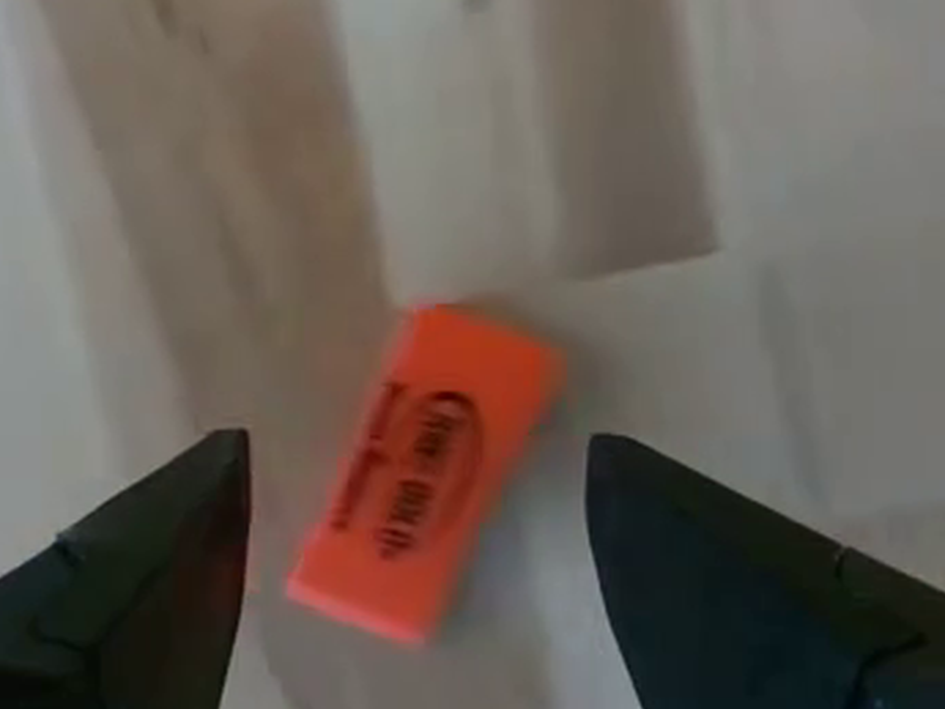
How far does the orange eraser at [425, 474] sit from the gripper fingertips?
1.0 centimeters
